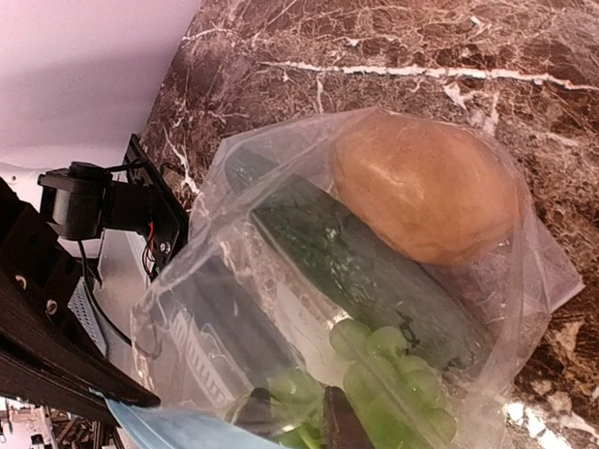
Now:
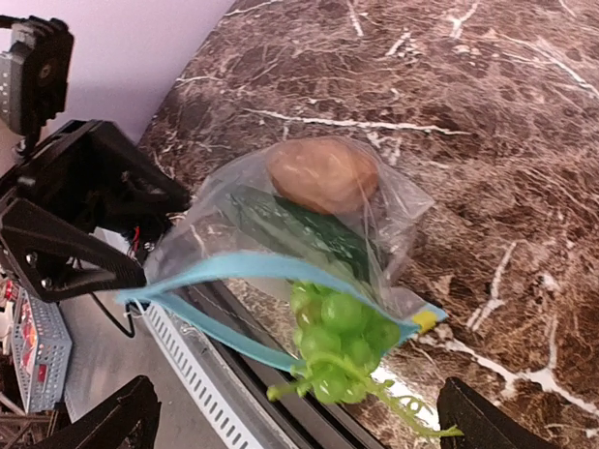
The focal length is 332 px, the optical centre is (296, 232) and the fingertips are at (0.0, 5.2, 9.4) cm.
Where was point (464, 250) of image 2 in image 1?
out of view
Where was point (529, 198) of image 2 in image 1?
out of view
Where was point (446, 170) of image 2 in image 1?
[574, 150]
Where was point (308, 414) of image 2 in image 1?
out of view
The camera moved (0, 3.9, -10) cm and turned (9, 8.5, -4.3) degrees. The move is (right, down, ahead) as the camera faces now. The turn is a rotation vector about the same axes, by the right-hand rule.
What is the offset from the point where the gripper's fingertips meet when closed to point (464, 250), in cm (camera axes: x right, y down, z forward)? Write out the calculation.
In image 1: out of view, so can't triangulate
Depth by eye ≈ 22.1 cm
Right of the camera ≈ 12.3 cm
Down from the camera ≈ 1.3 cm
From the fingertips = (right, down, depth) - fingertips = (12.3, 1.3, 22.1) - (0.0, 5.2, 9.4) = (12.3, -3.9, 12.7) cm
Between the fingers? no
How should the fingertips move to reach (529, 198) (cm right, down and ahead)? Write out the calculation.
In image 1: out of view, so can't triangulate
Depth by eye ≈ 20.1 cm
Right of the camera ≈ 17.1 cm
Down from the camera ≈ -2.5 cm
From the fingertips = (right, down, depth) - fingertips = (17.1, -2.5, 20.1) - (0.0, 5.2, 9.4) = (17.1, -7.7, 10.7) cm
Between the fingers? no
